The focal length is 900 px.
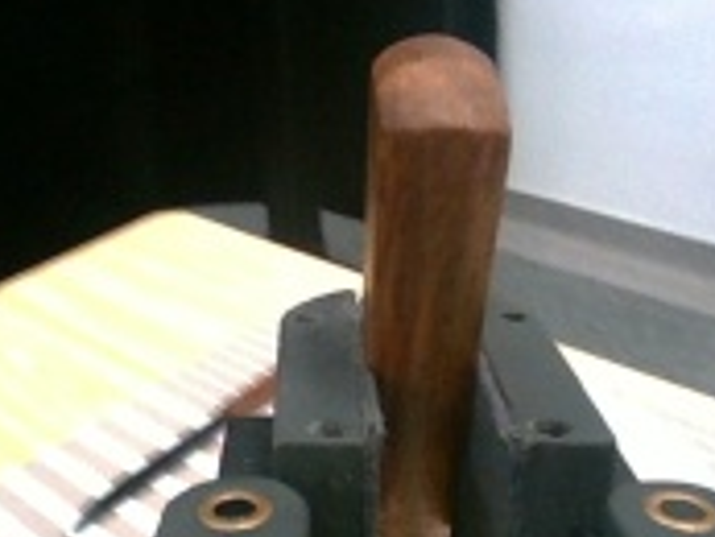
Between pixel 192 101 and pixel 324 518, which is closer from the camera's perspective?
pixel 324 518

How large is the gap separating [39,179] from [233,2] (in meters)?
0.46

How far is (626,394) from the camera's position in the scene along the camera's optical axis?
19.15 inches

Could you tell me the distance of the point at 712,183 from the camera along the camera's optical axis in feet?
5.87

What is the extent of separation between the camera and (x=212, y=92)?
1.61 metres

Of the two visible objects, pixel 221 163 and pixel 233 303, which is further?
pixel 221 163

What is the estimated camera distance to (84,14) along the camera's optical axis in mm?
1369

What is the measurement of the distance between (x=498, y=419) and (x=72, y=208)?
1.44 meters

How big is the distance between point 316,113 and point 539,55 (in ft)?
1.80

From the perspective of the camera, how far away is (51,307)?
0.60 meters

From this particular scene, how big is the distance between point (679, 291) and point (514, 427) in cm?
183.7

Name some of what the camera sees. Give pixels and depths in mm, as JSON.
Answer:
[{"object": "brown wooden handle", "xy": [431, 258], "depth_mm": 81}]

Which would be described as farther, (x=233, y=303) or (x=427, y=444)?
(x=233, y=303)

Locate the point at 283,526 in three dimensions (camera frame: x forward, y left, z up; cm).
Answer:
(6.8, 0.6, -2.0)

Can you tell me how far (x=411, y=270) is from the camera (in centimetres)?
8.1

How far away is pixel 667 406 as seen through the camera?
0.48 meters

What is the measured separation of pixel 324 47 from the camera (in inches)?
63.33

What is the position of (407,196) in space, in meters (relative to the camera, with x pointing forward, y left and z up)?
(0.078, -0.004, 0.006)
